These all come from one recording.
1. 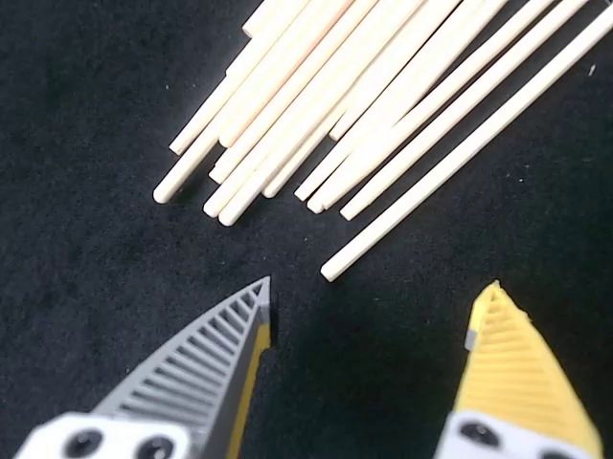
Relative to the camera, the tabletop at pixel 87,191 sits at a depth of 7 inches.
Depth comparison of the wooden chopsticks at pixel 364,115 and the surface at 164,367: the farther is the wooden chopsticks at pixel 364,115.
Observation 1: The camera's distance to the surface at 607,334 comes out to 5 inches.
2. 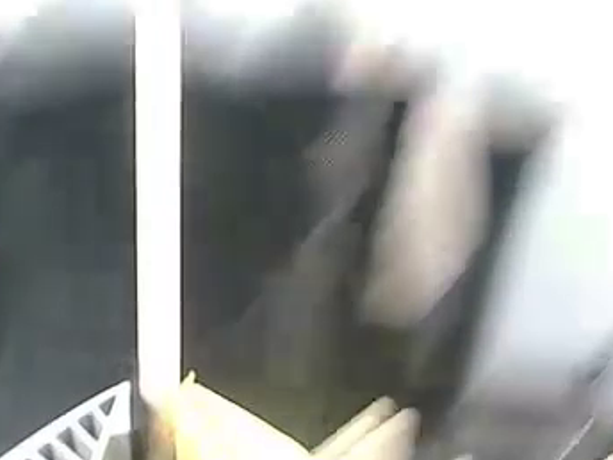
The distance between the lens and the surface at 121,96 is 21 inches.
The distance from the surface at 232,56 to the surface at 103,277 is 8 inches.
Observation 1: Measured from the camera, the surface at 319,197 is 6 inches away.
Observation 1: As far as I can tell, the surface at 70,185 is 7 inches from the camera.
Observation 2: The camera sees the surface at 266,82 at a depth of 22 inches.
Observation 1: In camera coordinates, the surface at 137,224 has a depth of 6 inches.
